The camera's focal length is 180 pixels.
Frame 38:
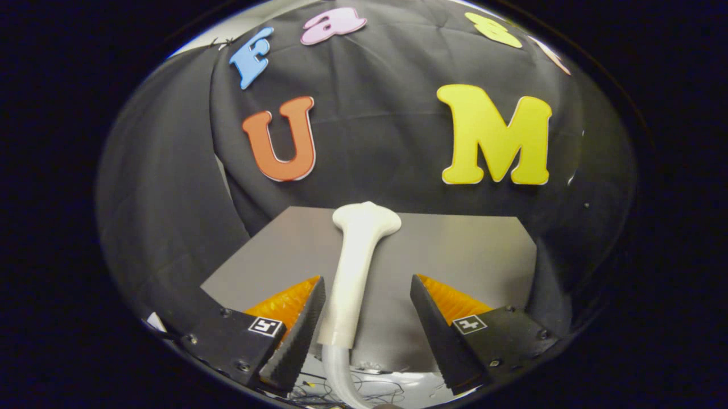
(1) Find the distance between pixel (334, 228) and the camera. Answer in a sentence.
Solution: I'd estimate 29.3 cm.
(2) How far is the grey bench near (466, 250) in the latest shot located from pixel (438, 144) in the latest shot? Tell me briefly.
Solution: About 31.3 cm apart.
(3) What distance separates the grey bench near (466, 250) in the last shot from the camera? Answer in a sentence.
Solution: The camera is 21.5 cm from the grey bench near (466, 250) in the last shot.
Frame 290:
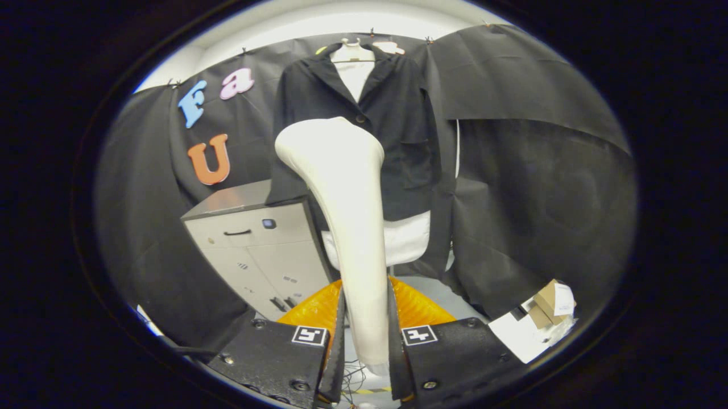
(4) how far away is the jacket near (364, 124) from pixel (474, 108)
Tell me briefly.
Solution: Roughly 63.9 cm in a straight line.
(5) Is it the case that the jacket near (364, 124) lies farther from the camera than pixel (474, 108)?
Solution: No
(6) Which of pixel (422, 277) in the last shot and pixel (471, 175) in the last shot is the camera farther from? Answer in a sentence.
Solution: Pixel (422, 277) in the last shot is farther.
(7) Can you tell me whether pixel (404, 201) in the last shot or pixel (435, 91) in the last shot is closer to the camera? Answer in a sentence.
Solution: Pixel (404, 201) in the last shot is closer to the camera.
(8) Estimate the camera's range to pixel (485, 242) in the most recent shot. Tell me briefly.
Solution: Roughly 94.2 cm.
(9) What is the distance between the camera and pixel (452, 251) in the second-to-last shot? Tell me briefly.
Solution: Roughly 21.8 cm.
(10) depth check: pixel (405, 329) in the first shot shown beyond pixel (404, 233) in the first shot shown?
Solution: No
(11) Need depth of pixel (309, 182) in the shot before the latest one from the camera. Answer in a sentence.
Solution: The camera is 50.5 cm from pixel (309, 182) in the shot before the latest one.
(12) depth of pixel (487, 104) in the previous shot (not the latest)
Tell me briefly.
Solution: 31.6 cm or so.
